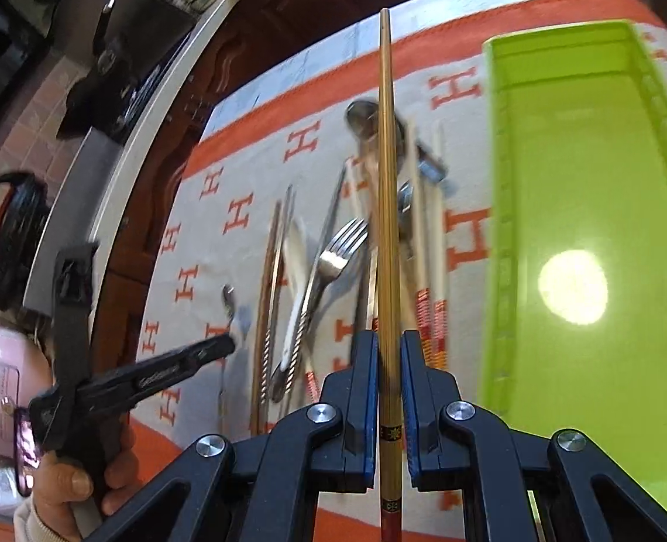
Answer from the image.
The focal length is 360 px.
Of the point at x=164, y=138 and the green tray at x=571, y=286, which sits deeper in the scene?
point at x=164, y=138
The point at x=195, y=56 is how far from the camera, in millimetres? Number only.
702
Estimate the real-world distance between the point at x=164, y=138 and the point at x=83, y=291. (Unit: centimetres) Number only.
58.2
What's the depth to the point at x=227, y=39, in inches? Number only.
31.7
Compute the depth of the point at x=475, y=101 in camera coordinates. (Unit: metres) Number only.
0.255
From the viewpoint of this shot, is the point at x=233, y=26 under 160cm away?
yep
